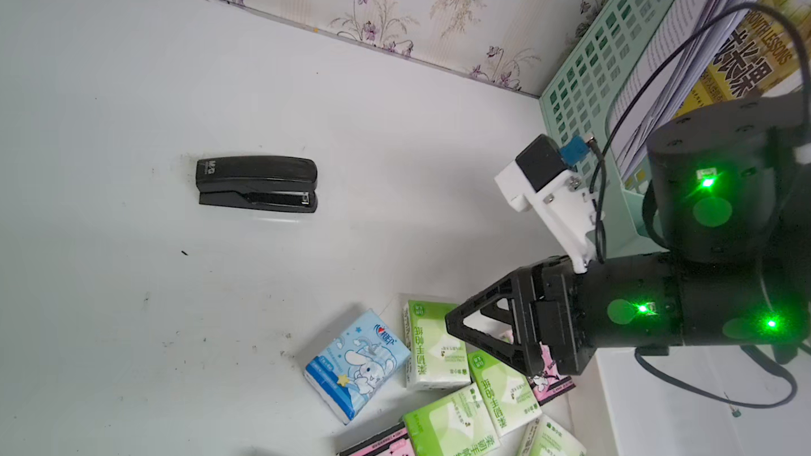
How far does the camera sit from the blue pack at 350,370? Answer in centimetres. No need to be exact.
It's about 31 cm away.
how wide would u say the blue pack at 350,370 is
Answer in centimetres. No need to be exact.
Close to 5 cm.
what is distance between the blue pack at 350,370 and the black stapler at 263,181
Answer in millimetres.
My estimate is 176 mm.
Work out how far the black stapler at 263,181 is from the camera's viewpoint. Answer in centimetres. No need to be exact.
It's 34 cm away.
